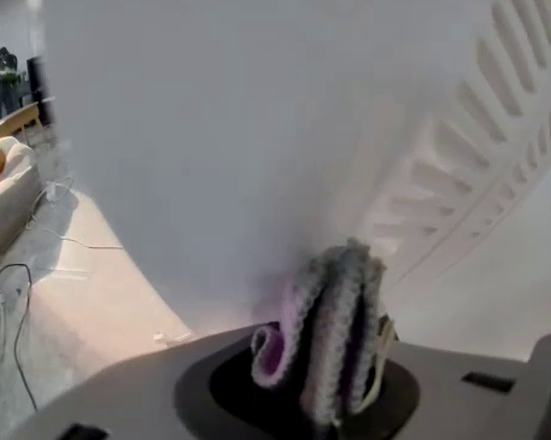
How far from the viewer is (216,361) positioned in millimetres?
64

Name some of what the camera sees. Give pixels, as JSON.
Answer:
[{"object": "lilac knitted cloth", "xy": [327, 323]}]

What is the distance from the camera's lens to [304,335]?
2.39 inches

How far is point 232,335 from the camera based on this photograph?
8.5 cm

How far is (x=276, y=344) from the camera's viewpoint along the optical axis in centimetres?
7.0

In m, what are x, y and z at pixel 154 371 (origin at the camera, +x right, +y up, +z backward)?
(-0.051, -0.060, -0.053)

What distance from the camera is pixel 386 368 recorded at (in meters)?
0.053

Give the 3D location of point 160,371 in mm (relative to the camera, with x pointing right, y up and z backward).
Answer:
(-48, -60, -54)

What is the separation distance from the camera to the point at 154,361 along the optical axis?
0.060 metres

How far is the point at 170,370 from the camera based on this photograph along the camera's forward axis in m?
0.055

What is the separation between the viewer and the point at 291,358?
6.1cm
